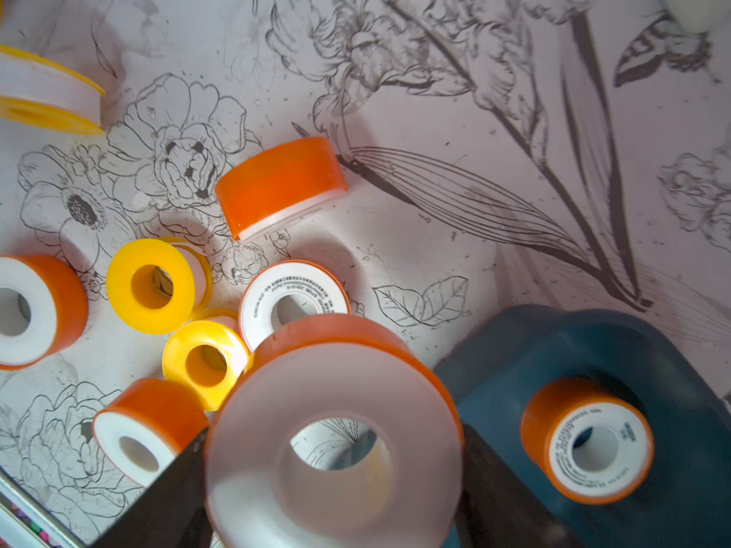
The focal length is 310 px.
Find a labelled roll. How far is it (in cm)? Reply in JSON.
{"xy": [587, 436], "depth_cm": 21.8}
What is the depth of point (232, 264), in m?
0.219
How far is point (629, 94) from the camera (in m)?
0.202
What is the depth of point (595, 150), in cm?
20.6
